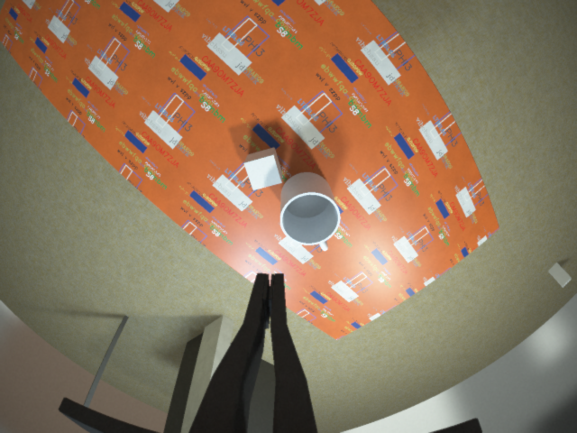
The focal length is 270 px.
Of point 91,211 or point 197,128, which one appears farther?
point 91,211

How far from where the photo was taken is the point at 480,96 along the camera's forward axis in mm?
1136

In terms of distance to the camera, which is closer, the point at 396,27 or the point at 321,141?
the point at 321,141

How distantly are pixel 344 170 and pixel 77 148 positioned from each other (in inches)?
65.57

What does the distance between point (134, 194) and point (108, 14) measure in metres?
1.31

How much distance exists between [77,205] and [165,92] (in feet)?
5.47

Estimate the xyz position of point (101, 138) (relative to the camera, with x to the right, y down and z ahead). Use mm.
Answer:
(-342, -142, 388)

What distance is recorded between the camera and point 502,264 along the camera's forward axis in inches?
69.35

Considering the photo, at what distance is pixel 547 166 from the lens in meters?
1.32

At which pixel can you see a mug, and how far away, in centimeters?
(308, 210), 46.2 centimeters

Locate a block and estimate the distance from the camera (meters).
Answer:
(263, 169), 0.382 meters

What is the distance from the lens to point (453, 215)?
475 millimetres

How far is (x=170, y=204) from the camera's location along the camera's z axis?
457 mm

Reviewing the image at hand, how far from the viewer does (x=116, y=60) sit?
325mm

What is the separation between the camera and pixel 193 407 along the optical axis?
131.3 cm

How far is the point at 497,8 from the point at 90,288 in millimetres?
3604

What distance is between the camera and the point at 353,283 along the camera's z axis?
555mm

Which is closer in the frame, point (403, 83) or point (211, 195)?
point (403, 83)

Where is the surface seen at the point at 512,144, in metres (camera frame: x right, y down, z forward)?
(1.467, -0.469, 1.263)
